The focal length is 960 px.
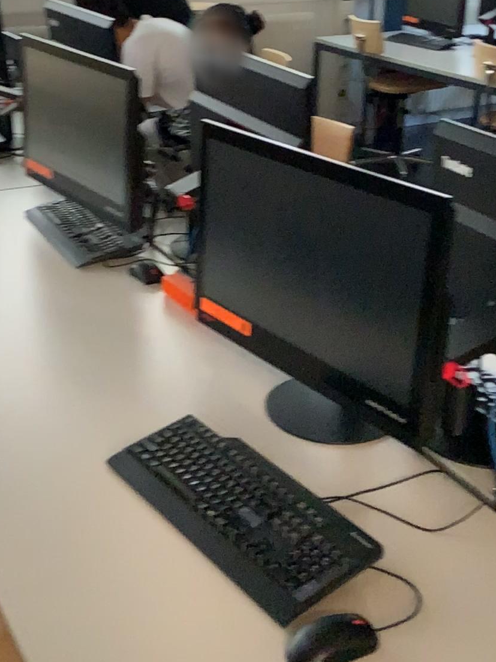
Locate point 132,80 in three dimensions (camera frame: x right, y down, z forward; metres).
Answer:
(-0.27, -0.59, 2.23)

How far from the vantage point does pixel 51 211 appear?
263cm

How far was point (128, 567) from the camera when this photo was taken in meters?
1.32

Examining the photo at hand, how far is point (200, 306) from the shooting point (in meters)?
2.02

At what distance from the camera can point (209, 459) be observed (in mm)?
1516

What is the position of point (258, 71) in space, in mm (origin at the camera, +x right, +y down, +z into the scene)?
(26, -634, 2306)

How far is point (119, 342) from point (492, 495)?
32.1 inches

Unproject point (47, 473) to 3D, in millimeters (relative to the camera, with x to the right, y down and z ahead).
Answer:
(-315, 221, 1523)

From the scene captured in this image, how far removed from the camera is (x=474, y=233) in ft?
5.15

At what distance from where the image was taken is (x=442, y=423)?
1566mm

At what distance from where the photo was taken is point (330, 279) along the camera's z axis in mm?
1518

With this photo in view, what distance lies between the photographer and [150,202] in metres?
2.34

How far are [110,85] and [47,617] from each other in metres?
1.44

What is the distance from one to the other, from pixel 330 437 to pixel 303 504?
0.24 metres

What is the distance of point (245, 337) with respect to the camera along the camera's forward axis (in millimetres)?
1897

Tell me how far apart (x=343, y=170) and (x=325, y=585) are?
62cm
